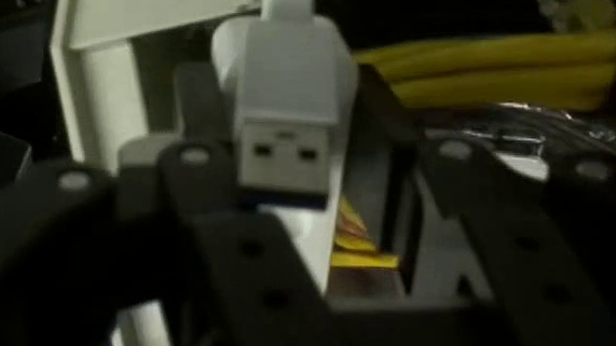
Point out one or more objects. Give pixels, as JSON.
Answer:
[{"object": "white cable", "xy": [288, 68]}]

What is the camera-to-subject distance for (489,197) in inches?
4.62

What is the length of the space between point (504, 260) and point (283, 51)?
0.07 meters

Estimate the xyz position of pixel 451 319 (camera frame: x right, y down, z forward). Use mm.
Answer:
(16, 17, 99)

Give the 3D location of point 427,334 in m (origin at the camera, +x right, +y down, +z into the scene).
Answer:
(0.013, 0.018, 0.096)

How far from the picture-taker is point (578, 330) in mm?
87

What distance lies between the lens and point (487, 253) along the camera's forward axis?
10.1cm

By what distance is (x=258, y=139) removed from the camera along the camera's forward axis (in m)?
0.14

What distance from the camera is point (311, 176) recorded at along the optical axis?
0.454 ft

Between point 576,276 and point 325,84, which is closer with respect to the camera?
point 576,276

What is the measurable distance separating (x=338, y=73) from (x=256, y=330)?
80 millimetres

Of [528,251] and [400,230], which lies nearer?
[528,251]

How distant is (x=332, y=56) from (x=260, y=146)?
25 millimetres

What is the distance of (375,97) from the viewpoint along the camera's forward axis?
155mm

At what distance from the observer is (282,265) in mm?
95

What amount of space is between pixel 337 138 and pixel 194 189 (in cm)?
4.5

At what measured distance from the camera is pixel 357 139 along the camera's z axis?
0.15 metres
